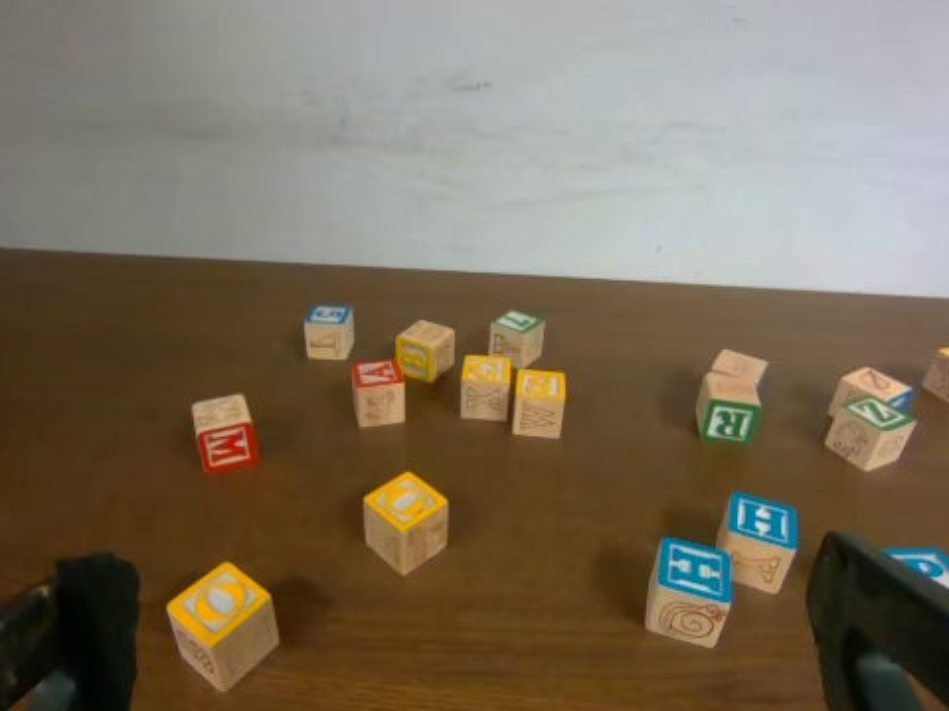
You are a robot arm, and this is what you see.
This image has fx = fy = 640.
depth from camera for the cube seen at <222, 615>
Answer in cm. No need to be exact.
About 25 cm from the camera.
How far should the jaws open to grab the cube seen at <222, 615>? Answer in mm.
40 mm wide.
